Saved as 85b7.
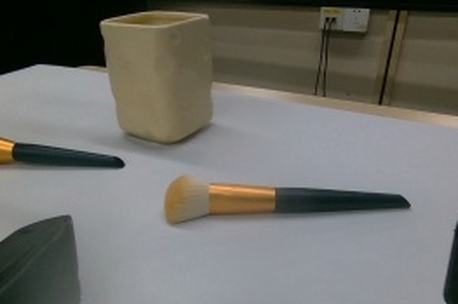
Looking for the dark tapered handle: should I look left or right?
left
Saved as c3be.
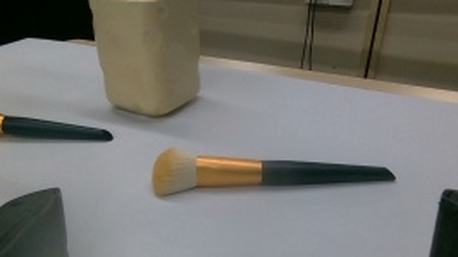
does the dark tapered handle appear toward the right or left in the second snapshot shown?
left
